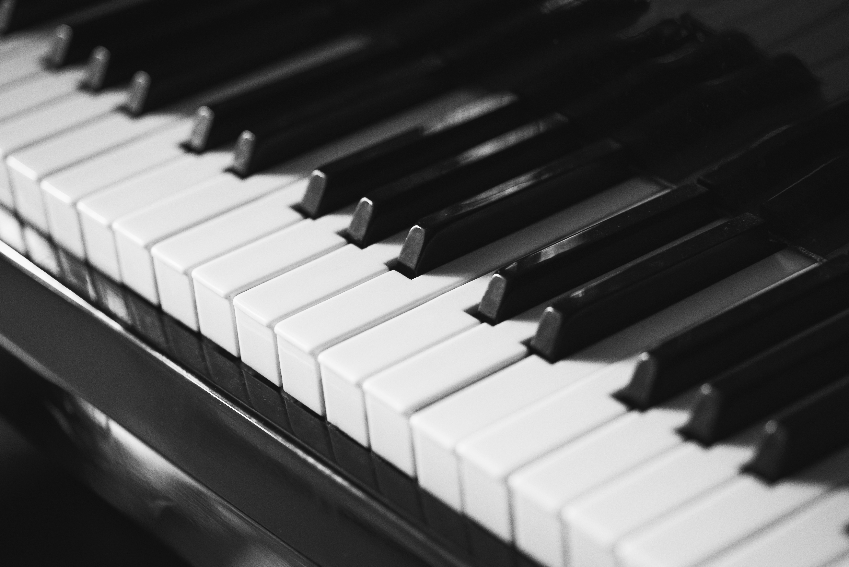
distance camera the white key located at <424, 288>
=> 0.467m.
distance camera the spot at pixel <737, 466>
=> 0.398m.
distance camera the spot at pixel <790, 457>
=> 0.393m.
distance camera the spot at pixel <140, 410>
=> 0.516m.
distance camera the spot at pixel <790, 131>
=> 0.460m.
